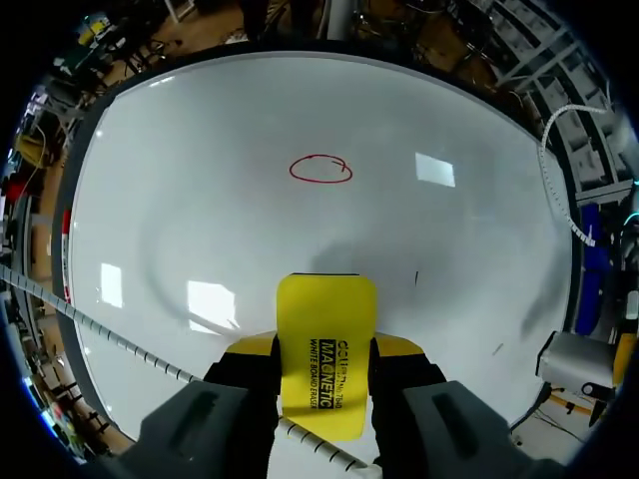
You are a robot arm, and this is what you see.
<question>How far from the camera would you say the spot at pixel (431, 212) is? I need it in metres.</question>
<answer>About 0.165 metres.</answer>
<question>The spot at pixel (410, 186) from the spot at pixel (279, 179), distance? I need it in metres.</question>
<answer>Roughly 0.109 metres.</answer>
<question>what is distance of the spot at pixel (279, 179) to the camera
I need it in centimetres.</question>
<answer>15.6 centimetres from the camera.</answer>
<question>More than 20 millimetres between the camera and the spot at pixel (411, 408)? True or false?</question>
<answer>True.</answer>
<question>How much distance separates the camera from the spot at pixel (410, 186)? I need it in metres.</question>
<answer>0.164 metres from the camera.</answer>
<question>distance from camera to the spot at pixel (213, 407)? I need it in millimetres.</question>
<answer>Roughly 40 millimetres.</answer>
